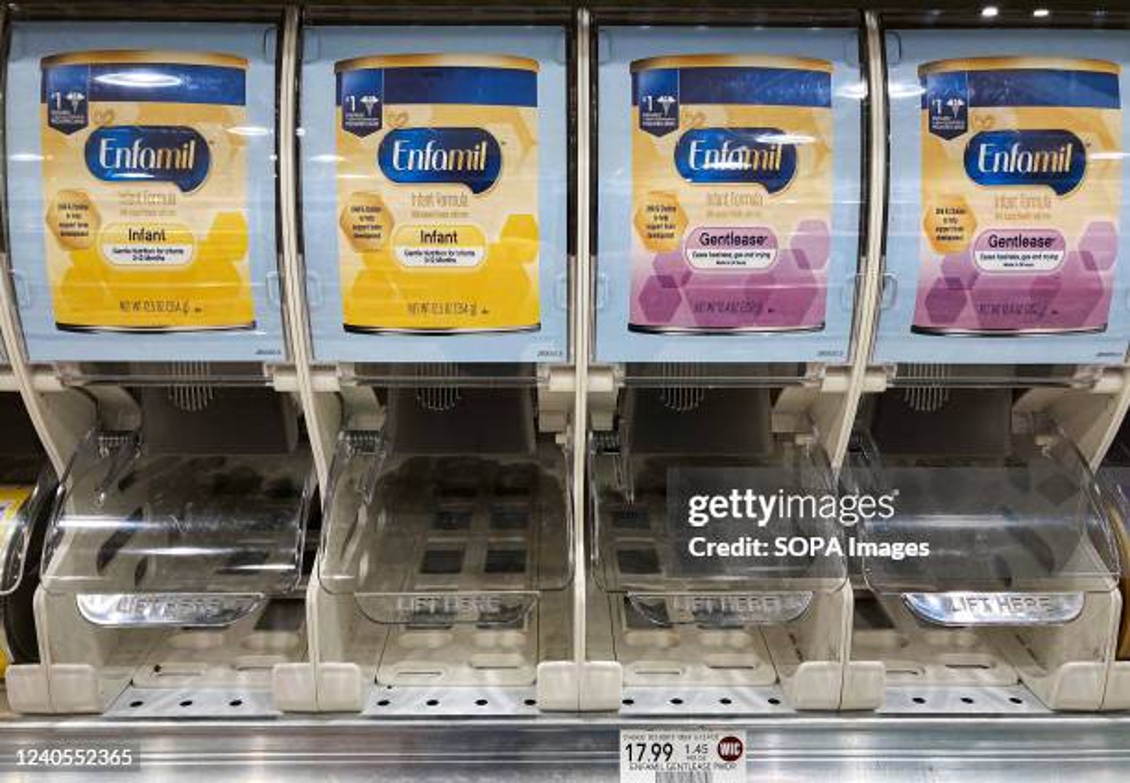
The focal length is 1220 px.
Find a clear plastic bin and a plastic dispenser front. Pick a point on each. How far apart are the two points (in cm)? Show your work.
Clear plastic bin: at (986, 577), depth ≈ 63.0 cm
Plastic dispenser front: at (721, 364), depth ≈ 62.5 cm
Gap in the image plane ≈ 17.6 cm
Depth gap = 63.0 - 62.5 = 0.5 cm
Total distance = √(gap in the image plane² + depth gap²) = √(17.6² + 0.5²) = 17.6 cm
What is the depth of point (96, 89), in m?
0.584
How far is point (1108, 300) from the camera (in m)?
0.603
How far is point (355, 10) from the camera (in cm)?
58.9
